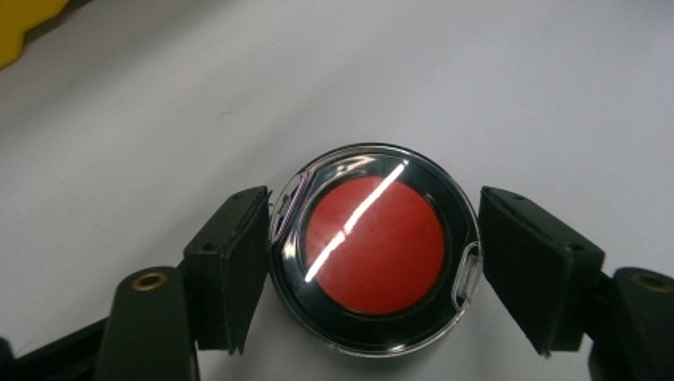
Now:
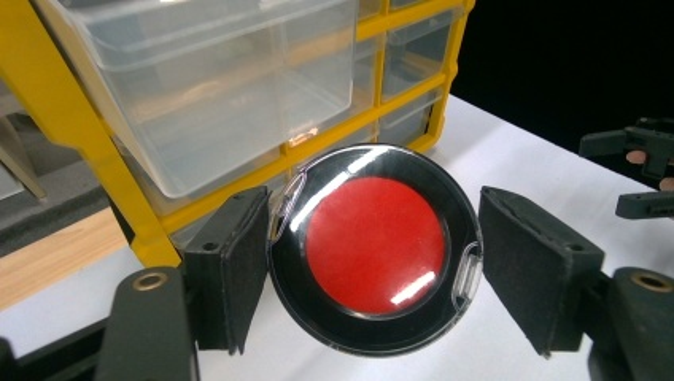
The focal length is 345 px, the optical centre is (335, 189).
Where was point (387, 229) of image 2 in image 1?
moved
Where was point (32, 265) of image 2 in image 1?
out of view
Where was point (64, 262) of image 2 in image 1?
out of view
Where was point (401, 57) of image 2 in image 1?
out of view
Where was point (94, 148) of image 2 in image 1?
out of view
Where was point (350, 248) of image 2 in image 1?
moved
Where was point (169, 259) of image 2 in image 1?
out of view
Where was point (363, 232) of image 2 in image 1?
moved
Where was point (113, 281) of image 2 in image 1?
out of view
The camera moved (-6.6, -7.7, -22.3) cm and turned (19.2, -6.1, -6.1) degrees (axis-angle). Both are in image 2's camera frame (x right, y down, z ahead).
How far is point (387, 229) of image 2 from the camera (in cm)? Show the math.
In image 1: it moved, so can't triangulate
Estimated depth ~ 8.4 cm
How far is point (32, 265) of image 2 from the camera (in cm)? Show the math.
In image 1: out of view, so can't triangulate
Estimated depth ~ 39.0 cm
